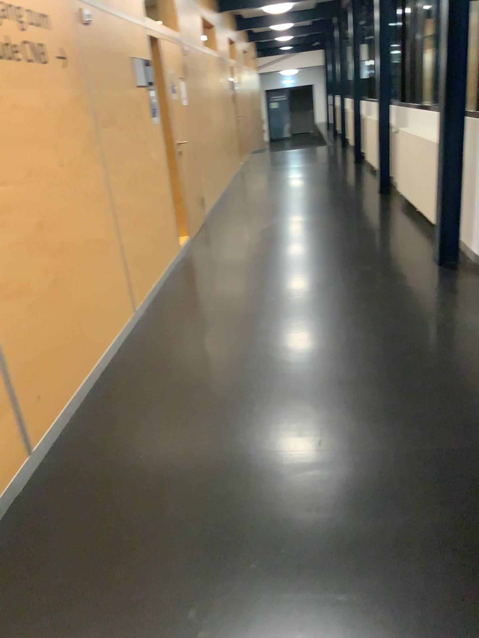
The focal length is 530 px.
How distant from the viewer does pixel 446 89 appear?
3.77 metres

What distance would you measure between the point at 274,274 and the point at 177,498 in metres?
2.66

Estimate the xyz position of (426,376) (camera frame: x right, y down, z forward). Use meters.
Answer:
(0.95, 0.32, 2.67)

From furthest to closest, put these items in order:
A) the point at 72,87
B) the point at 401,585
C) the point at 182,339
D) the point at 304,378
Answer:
the point at 182,339
the point at 72,87
the point at 304,378
the point at 401,585

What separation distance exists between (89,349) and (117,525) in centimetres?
130

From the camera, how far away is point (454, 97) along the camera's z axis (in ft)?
12.3

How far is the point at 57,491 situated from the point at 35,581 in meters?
0.44

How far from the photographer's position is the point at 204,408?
104 inches

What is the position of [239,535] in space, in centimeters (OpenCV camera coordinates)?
(0, 78, 184)

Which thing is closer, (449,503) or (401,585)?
(401,585)

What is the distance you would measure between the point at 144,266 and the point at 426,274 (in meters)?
2.19

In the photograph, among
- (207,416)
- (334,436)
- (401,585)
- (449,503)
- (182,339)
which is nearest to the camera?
(401,585)

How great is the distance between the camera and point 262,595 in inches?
63.0

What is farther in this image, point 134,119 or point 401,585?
point 134,119

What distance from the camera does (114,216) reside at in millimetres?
3578

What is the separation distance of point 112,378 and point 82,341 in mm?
289

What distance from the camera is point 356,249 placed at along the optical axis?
4.80 metres

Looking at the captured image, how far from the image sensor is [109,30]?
12.2ft

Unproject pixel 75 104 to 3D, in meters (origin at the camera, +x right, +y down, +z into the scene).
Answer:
(-0.93, -1.18, 3.00)

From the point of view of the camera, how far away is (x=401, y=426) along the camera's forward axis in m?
2.32

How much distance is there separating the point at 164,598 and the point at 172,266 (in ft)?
11.8

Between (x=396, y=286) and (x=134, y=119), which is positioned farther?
(x=134, y=119)

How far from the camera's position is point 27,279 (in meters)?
2.38
